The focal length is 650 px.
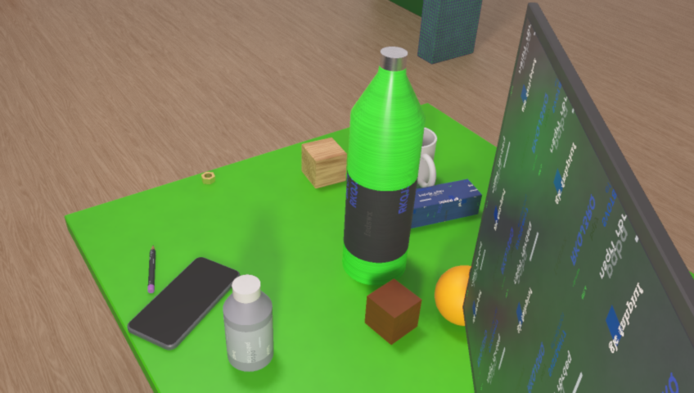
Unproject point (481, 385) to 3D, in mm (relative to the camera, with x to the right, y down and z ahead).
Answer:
(122, 171, 585)

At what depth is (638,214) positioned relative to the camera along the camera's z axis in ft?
0.950

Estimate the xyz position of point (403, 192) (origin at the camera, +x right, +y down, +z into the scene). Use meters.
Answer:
(0.067, -0.004, 0.775)

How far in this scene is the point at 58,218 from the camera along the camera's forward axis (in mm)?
1914

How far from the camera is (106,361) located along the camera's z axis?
1503mm

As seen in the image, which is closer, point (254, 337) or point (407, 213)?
point (254, 337)

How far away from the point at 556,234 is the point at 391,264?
452 millimetres

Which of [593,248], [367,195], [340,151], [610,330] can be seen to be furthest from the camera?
[340,151]

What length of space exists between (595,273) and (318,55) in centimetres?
269.1

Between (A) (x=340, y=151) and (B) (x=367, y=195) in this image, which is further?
(A) (x=340, y=151)

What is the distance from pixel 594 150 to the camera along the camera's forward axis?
0.347m

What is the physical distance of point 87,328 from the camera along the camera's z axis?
5.181 ft

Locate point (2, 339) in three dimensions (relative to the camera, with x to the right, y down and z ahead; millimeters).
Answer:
(-821, 341, 1541)

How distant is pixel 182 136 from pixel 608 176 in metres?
2.124

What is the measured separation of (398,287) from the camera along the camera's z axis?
2.589ft

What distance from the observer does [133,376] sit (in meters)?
1.473

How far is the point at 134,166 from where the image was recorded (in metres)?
2.147

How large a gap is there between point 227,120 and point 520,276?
2.054 m

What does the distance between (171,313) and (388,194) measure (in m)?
0.302

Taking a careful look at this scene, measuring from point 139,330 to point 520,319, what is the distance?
481 millimetres

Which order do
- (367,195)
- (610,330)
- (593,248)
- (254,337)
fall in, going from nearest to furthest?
1. (610,330)
2. (593,248)
3. (254,337)
4. (367,195)

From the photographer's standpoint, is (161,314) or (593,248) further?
(161,314)

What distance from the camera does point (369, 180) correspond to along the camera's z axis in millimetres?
762
